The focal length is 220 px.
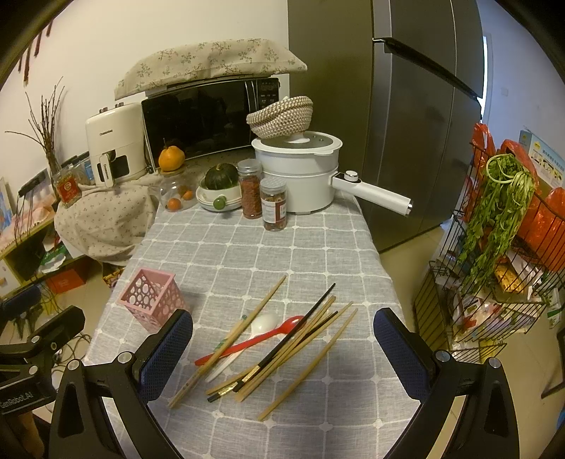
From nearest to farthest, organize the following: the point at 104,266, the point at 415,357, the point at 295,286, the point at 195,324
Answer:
the point at 415,357, the point at 195,324, the point at 295,286, the point at 104,266

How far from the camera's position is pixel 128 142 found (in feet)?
1.76

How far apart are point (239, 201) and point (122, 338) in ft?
1.44

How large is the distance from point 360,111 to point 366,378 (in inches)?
26.63

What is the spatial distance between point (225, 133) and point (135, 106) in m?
0.36

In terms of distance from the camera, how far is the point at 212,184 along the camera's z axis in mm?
553

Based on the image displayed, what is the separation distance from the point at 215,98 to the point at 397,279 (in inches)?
36.30

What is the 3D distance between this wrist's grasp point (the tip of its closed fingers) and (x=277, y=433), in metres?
0.21

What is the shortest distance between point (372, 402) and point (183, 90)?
0.83 metres

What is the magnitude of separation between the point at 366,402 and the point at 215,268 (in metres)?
0.37

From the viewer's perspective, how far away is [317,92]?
681 millimetres

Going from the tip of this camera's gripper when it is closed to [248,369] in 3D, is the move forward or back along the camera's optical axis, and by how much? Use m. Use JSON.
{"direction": "forward", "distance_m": 0.145}

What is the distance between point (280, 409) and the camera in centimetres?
22.9

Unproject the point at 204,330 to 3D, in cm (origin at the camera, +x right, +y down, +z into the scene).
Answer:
(-13.2, 13.5, 32.6)

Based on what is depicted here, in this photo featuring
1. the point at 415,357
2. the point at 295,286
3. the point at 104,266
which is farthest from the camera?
the point at 104,266

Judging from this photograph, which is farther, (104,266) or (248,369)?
(104,266)

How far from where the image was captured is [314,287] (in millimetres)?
393

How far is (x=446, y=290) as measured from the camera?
44.9 centimetres

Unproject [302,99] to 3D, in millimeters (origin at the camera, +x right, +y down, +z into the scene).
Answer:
(45, -361, 434)

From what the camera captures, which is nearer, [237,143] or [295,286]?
[295,286]

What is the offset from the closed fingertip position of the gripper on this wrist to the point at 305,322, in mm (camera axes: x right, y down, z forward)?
(33, 82, 204)

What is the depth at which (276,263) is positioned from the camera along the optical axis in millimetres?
441

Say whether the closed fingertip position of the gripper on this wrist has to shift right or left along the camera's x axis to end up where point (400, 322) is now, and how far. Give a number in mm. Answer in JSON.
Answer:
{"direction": "right", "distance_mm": 52}

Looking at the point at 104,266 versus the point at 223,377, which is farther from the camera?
the point at 104,266

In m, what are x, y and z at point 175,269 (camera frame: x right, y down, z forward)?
(-0.234, 0.046, 0.426)

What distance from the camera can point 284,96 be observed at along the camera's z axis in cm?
85.9

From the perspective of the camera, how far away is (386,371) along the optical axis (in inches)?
10.13
